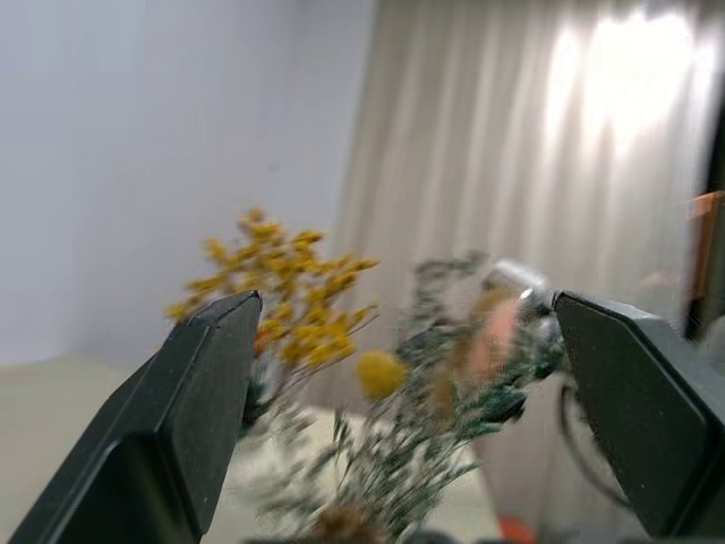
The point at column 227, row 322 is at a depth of 3 in.
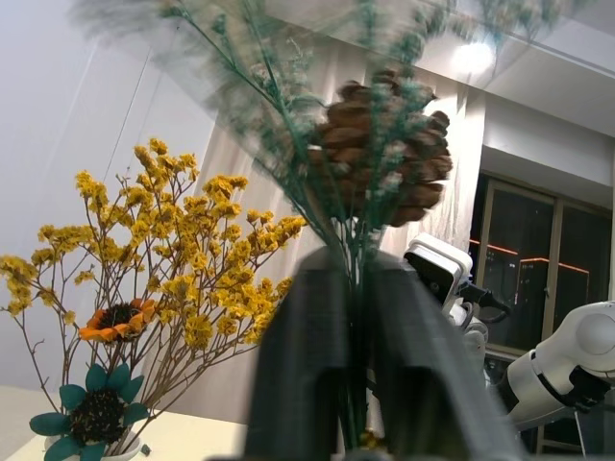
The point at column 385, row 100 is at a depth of 3 in.
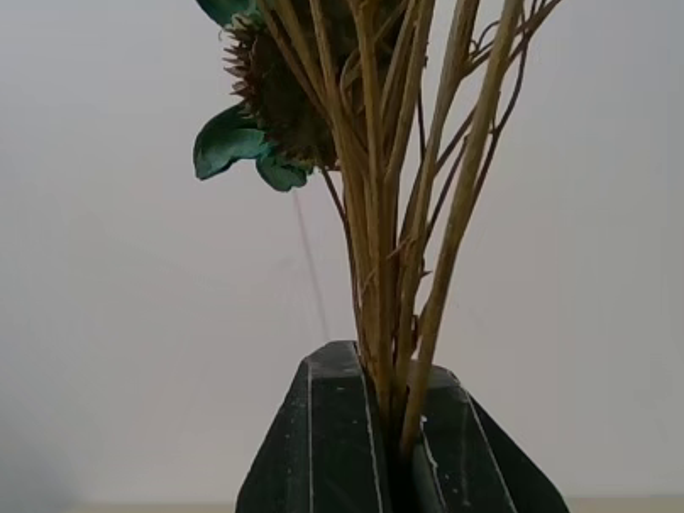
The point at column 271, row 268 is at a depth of 26 in.
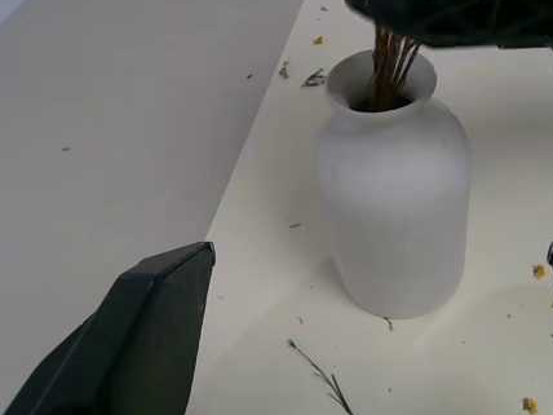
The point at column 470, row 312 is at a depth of 11 in.
